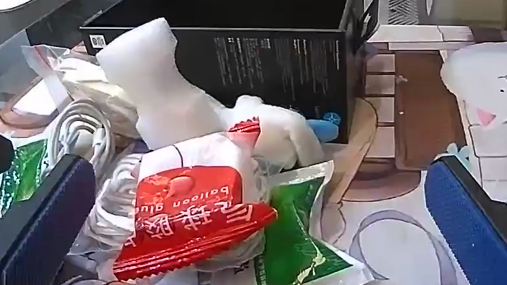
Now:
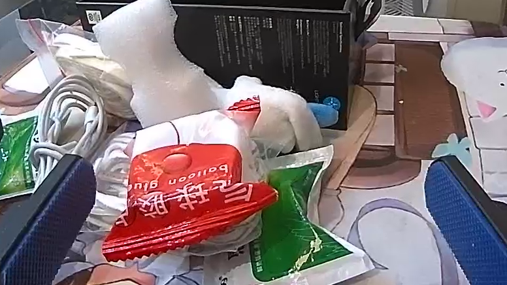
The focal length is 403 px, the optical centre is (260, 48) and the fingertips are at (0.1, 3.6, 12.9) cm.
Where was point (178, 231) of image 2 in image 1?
[183, 251]
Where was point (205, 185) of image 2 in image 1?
[207, 207]
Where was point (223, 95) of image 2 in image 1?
[225, 115]
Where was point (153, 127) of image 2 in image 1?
[158, 151]
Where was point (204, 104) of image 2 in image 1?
[206, 125]
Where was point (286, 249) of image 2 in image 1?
[289, 263]
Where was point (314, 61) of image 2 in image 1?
[313, 79]
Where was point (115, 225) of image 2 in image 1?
[125, 245]
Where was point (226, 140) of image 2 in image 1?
[227, 162]
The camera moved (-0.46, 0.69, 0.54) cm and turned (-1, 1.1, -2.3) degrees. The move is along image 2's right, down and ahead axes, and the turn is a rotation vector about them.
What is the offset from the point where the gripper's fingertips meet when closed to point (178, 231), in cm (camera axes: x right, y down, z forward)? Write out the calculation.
In image 1: (183, 251)
Lens distortion: too large to triangulate
Depth ≈ 11.7 cm
Right of the camera ≈ -2.6 cm
Down from the camera ≈ 5.8 cm
Offset = (right, down, depth) − fingertips = (-2.6, 5.8, 11.7) − (0.1, 3.6, 12.9) = (-2.7, 2.2, -1.2) cm
Between the fingers? no
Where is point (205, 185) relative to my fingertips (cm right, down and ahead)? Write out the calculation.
In image 1: (207, 207)
Lens distortion: noticeable, but triangulation still works here
Corrected for the turn = (207, 207) rotated by (1, -1.1, 2.3) degrees = (193, 197)
Parallax in x = 193 − 205 = -12 px
Pixels from centre = 193 − 260 = -67 px
Depth = (focal length × move right − pixels from centre × move ahead) / parallax = (403 × (-0.46) − (-67) × 0.54) / (-12) = (-185.38 − (-36.18)) / (-12) = -149.2 / (-12) = 12.4 cm
Right of the camera ≈ -1.8 cm
Down from the camera ≈ 4.4 cm
Offset = (right, down, depth) − fingertips = (-1.8, 4.4, 12.4) − (0.1, 3.6, 12.9) = (-1.9, 0.8, -0.5) cm
Between the fingers? yes
